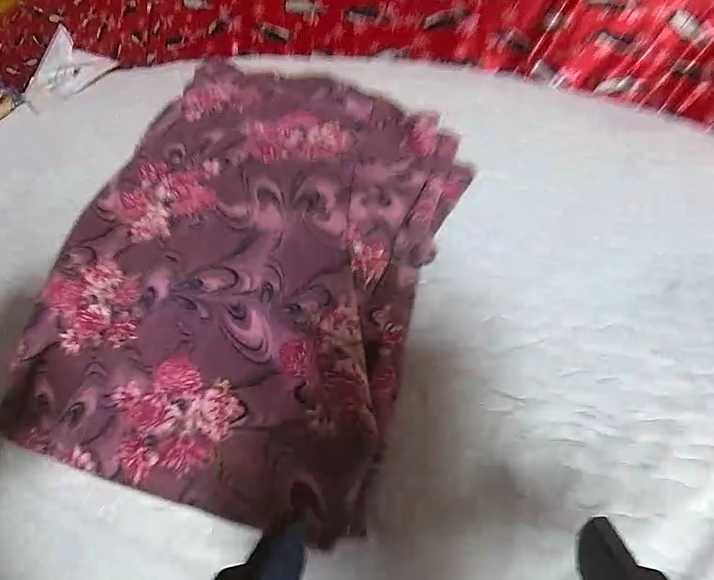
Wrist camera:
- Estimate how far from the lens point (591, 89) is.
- 44.7 cm
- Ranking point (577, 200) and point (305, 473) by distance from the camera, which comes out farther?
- point (577, 200)
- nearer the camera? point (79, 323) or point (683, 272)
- point (79, 323)
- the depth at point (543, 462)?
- 17.7 cm
